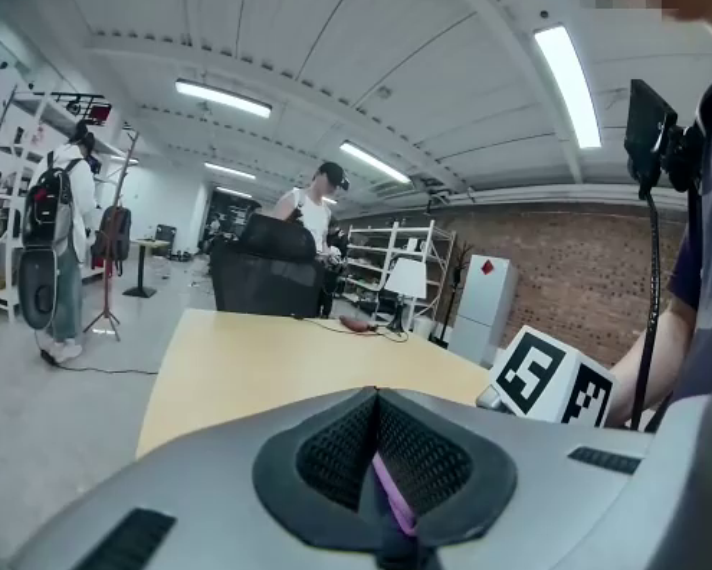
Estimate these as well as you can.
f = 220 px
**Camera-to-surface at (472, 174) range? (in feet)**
10.0

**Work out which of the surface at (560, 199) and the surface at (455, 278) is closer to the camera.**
surface at (560, 199)

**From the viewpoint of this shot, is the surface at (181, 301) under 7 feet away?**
No.

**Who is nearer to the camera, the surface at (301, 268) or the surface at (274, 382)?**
surface at (274, 382)

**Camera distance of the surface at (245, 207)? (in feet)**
17.7

